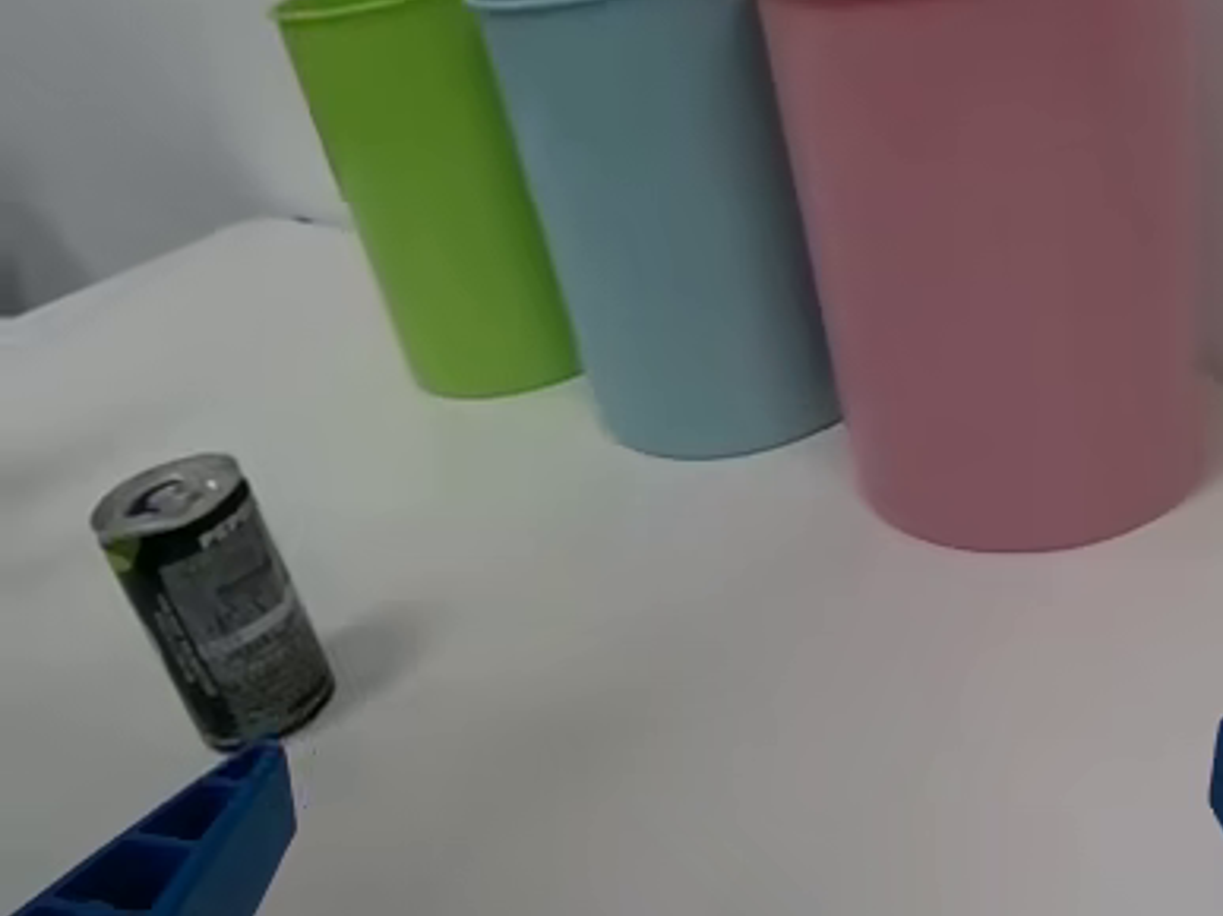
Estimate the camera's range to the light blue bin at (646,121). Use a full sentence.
Relative to the camera, the light blue bin at (646,121) sits at a depth of 51.7 cm.
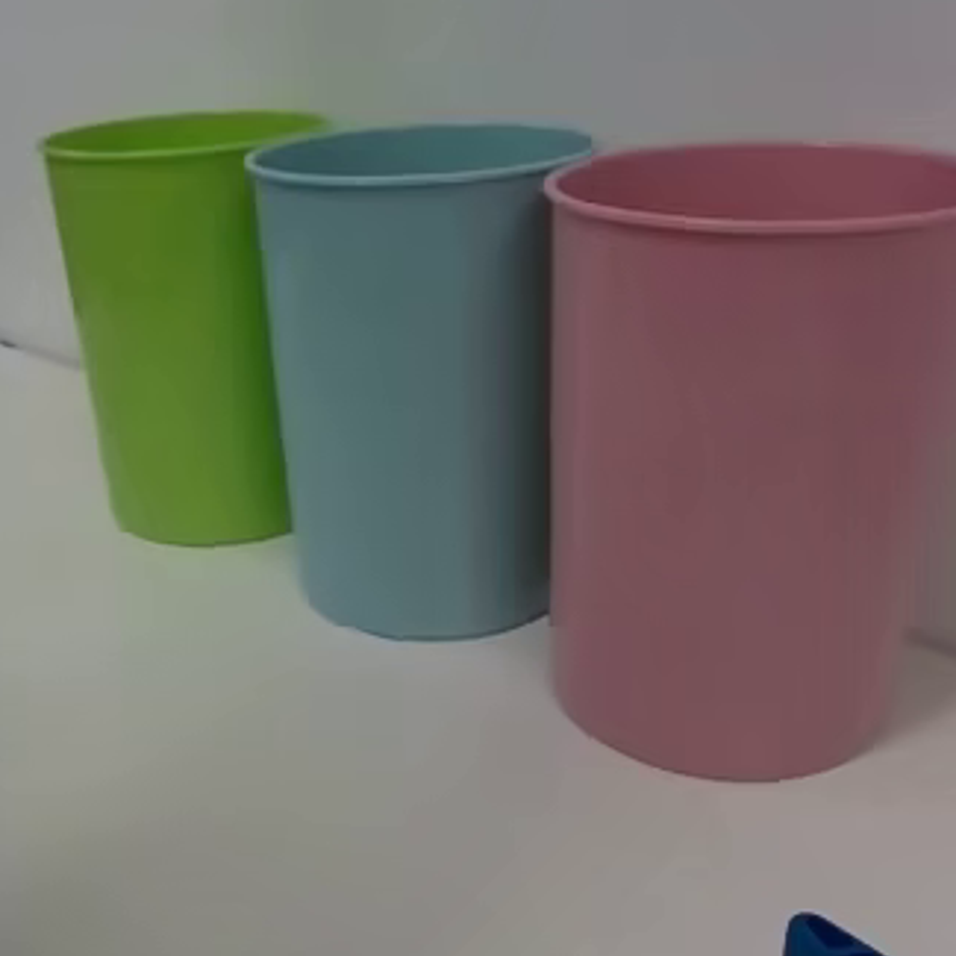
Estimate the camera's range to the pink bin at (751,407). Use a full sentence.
Relative to the camera, the pink bin at (751,407) sits at a depth of 39.6 cm.
